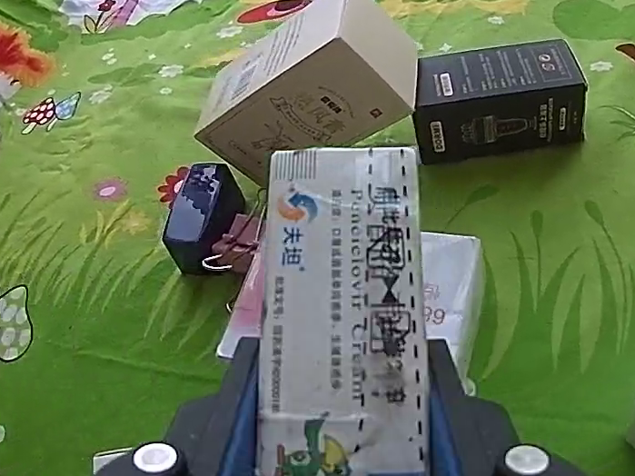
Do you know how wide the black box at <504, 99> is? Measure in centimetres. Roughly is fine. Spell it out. Five centimetres.
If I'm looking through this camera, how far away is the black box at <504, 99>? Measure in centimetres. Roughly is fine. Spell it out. Twenty-four centimetres.
